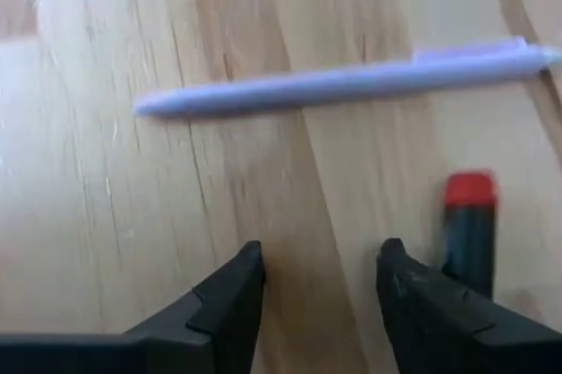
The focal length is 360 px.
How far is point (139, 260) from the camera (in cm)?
11.1
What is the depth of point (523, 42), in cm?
12.2
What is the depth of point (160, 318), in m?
0.06
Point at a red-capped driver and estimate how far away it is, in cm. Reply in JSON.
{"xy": [470, 237], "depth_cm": 10.1}
